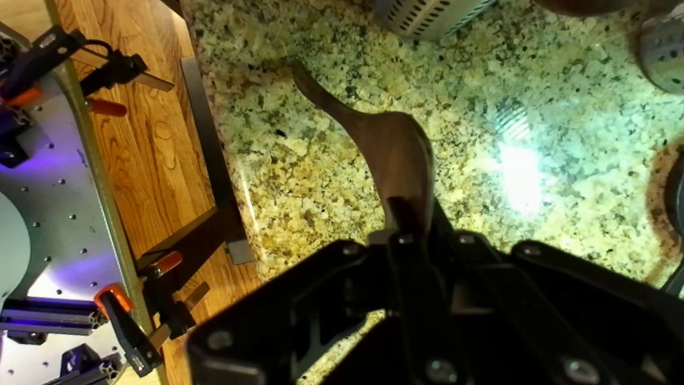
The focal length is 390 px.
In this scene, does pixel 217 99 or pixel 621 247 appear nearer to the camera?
pixel 217 99

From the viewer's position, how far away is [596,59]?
0.438m

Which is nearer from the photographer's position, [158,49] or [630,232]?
[630,232]

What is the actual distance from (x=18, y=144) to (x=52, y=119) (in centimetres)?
4.5

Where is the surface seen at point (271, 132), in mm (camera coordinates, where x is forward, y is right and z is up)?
(426, -79, 66)

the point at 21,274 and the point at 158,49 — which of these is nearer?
the point at 21,274

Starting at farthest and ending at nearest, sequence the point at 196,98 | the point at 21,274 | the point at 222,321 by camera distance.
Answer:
the point at 196,98 → the point at 21,274 → the point at 222,321

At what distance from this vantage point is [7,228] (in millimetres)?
432

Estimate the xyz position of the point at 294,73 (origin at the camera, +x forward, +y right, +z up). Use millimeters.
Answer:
(406, -52, 124)

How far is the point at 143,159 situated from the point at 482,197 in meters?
1.225

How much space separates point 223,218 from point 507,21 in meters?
0.896

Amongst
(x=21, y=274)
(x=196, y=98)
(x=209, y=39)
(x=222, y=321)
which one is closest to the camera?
(x=222, y=321)

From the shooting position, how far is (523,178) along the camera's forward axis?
17.74 inches

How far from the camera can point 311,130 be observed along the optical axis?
0.428m

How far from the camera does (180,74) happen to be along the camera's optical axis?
1.299 m

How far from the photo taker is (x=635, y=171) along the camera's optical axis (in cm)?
45.7

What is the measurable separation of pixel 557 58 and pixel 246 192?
1.234ft

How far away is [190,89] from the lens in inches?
49.62

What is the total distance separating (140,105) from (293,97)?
1.104 metres

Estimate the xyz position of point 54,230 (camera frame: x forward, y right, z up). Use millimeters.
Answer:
(440, -326, -41)

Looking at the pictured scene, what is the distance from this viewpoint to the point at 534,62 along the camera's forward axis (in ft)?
1.426

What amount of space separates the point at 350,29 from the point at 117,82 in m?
0.318

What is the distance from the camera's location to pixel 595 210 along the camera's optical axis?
18.16 inches
